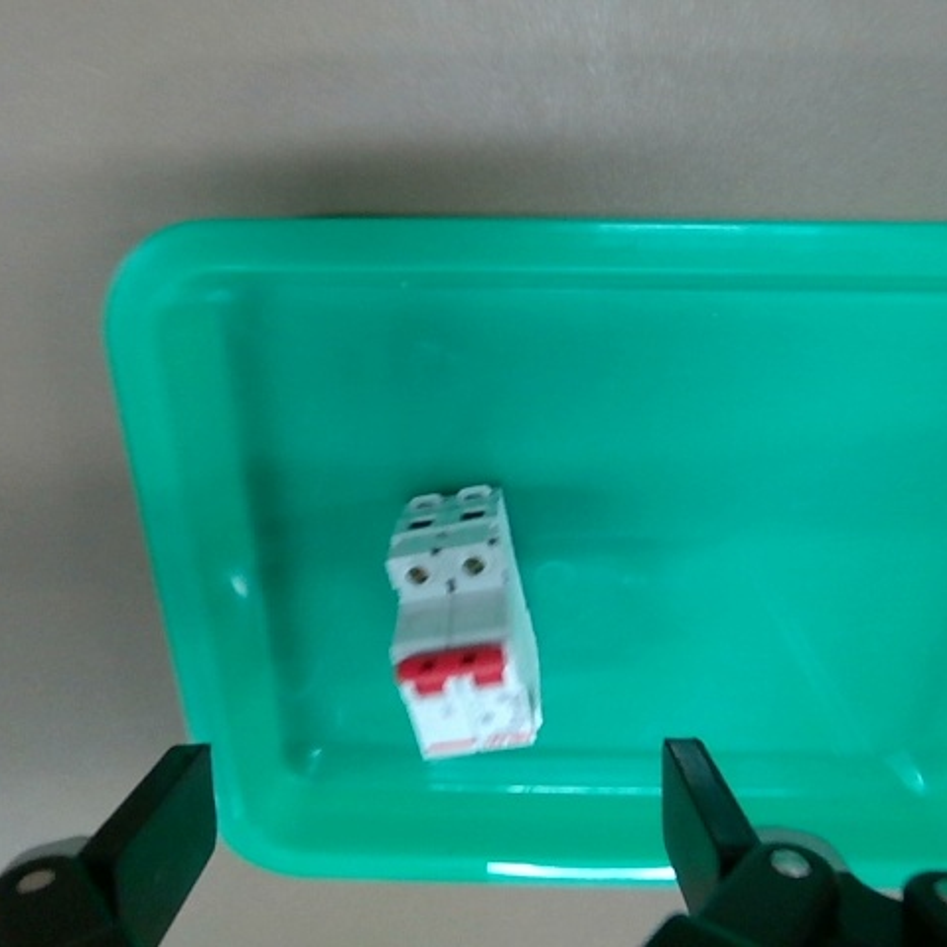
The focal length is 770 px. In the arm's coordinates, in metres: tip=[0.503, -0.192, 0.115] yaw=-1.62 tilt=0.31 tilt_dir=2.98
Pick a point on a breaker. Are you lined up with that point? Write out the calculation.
Breaker: pixel (462, 626)
Where the gripper would land: (458, 570)
Offset right in the image ≈ 0.001 m
Offset up in the image ≈ -0.010 m
Image right, in the arm's axes = (cos(yaw), sin(yaw)) = (cos(-1.62), sin(-1.62)) = (-0.049, -0.999)
Image up, in the arm's axes = (-sin(yaw), cos(yaw)) = (0.999, -0.049)
Move = offset right × image right + offset up × image up = 0.001 × (-0.049, -0.999) + (-0.010) × (0.999, -0.049) = (-0.010, -0.001) m
Target = tip + move = (0.503, -0.192) + (-0.010, -0.001) = (0.493, -0.193) m
Distance to move = √((-0.010)² + (-0.001)²) = 0.010 m
Lined up (within 0.02 m)? 0.010 < 0.02, so yes
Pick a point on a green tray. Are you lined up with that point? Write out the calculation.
Green tray: pixel (839, 494)
Where the gripper would land: (458, 570)
Offset right in the image ≈ 0.131 m
Offset up in the image ≈ 0.005 m
Image right, in the arm's axes = (cos(yaw), sin(yaw)) = (cos(-1.62), sin(-1.62)) = (-0.049, -0.999)
Image up, in the arm's axes = (-sin(yaw), cos(yaw)) = (0.999, -0.049)
Move = offset right × image right + offset up × image up = 0.131 × (-0.049, -0.999) + 0.005 × (0.999, -0.049) = (-0.001, -0.131) m
Target = tip + move = (0.503, -0.192) + (-0.001, -0.131) = (0.502, -0.323) m
Distance to move = √((-0.001)² + (-0.131)²) = 0.131 m
Lined up (within 0.02 m)? 0.131 ≥ 0.02, so no
